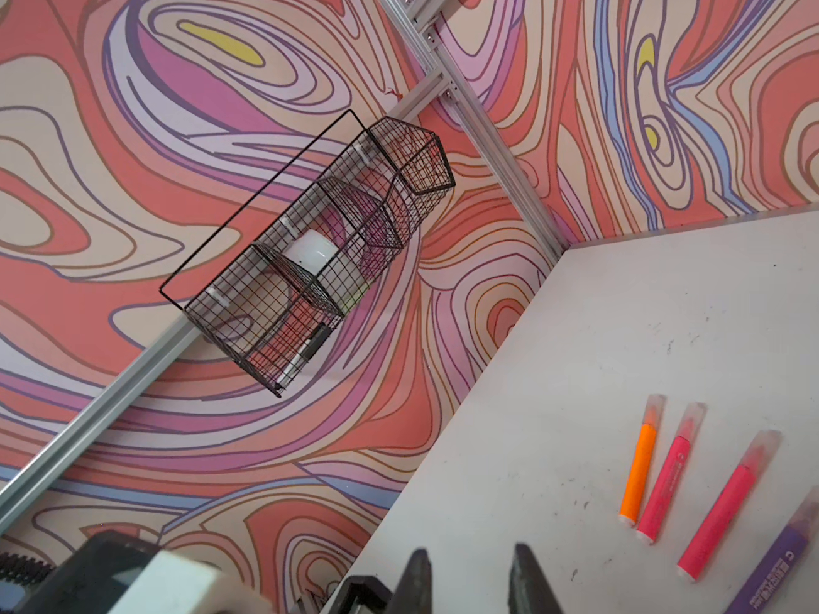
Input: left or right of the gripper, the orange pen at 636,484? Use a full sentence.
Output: The side of the gripper that the orange pen at 636,484 is on is the right.
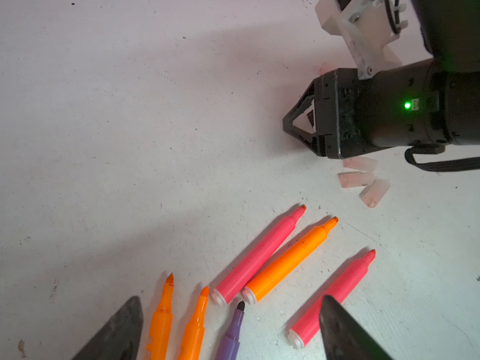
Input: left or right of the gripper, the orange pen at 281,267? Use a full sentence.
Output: The side of the gripper that the orange pen at 281,267 is on is the right.
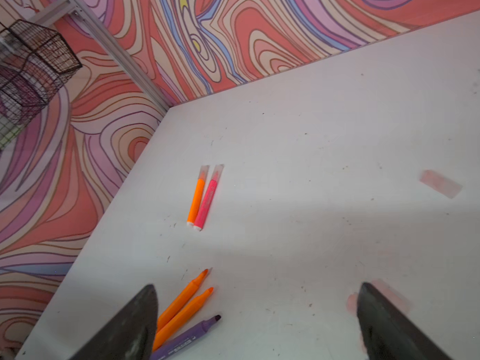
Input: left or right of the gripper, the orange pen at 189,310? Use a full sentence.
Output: The side of the gripper that the orange pen at 189,310 is on is the left.
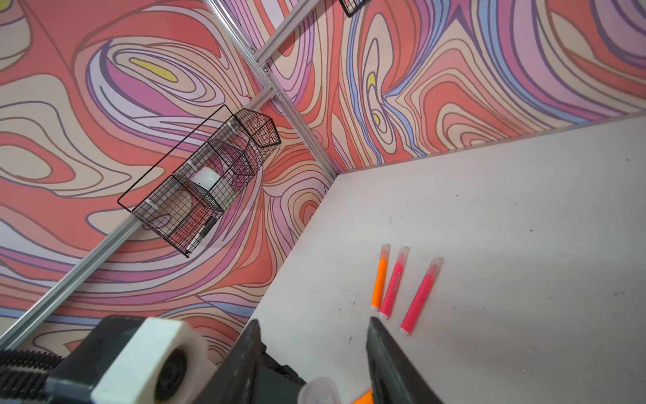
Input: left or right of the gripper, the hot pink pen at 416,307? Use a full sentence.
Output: The side of the gripper that the hot pink pen at 416,307 is on is the right.
